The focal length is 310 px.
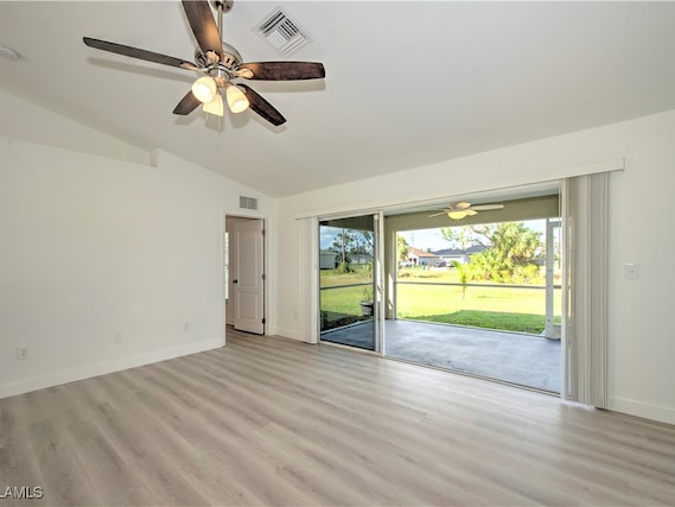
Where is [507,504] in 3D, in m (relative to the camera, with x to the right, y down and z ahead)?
(0.92, 1.36, 1.68)

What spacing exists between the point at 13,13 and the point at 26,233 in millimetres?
2058

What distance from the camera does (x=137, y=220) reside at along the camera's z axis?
4.11 meters

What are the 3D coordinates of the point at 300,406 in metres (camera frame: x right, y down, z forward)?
(-0.33, 1.40, 2.84)

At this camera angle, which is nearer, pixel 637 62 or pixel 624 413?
pixel 637 62

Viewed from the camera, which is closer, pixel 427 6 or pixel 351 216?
pixel 427 6

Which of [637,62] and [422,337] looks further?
[422,337]

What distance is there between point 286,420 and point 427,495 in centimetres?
126

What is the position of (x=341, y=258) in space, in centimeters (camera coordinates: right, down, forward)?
(6, 8, 512)

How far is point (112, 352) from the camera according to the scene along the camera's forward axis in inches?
152

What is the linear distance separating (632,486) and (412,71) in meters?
3.05

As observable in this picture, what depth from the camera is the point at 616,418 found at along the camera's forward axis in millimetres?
2565

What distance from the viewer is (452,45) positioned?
2125 mm

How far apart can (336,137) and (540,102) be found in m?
1.92

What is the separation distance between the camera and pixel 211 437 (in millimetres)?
2364

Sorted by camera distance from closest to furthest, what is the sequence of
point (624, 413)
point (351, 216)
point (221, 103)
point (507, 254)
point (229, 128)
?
1. point (221, 103)
2. point (624, 413)
3. point (229, 128)
4. point (351, 216)
5. point (507, 254)

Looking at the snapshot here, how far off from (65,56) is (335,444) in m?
3.93

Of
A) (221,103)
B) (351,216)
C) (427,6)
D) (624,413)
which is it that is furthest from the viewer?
(351,216)

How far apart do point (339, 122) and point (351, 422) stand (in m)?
2.80

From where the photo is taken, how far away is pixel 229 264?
6.45 m

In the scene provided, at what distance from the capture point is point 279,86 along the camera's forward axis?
2.78 meters

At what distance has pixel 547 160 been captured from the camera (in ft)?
9.86

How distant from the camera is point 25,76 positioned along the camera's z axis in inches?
122
